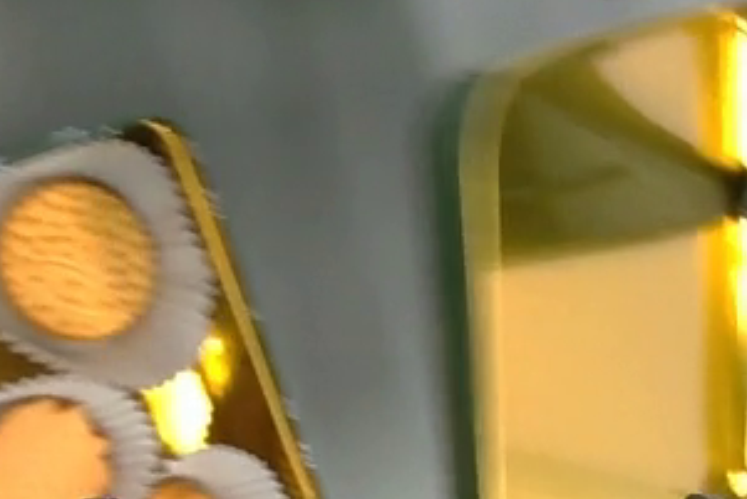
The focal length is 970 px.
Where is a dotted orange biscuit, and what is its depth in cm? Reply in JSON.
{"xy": [73, 251], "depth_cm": 29.1}
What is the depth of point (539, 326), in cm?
22.0
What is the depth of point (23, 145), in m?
0.295
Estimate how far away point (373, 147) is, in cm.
38.4
